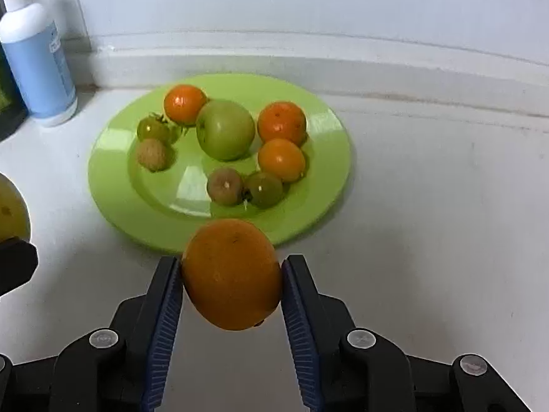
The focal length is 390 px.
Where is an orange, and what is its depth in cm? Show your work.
Pixel: (230, 264)
Edge pixels: (185, 288), (276, 259)
Size in the image = sqrt((276 - 185)**2 + (288 - 259)**2) = 96 px
Physical size ~ 2.9 cm
Depth = focal length * physical size / size in the image = 390 * 2.9 / 96 = 11.8 cm
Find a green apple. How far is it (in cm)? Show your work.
Pixel: (227, 129)
Edge pixels: (196, 130), (255, 130)
Size in the image = 255 - 196 = 59 px
Physical size ~ 4.8 cm
Depth = focal length * physical size / size in the image = 390 * 4.8 / 59 = 31.7 cm
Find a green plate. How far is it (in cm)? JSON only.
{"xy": [157, 207], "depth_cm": 29.5}
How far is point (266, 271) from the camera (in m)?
0.112
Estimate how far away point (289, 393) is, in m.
0.194
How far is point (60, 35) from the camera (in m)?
0.421
